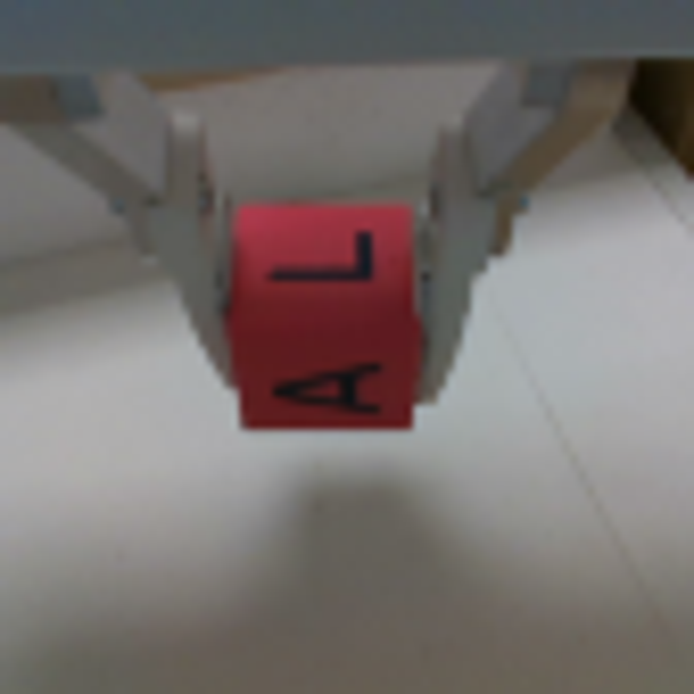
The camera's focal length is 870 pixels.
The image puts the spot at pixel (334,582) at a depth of 22.0 centimeters.
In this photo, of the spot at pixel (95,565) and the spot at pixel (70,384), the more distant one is the spot at pixel (70,384).
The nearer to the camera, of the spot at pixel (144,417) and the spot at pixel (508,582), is the spot at pixel (508,582).
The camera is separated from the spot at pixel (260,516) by 23.2 centimeters.
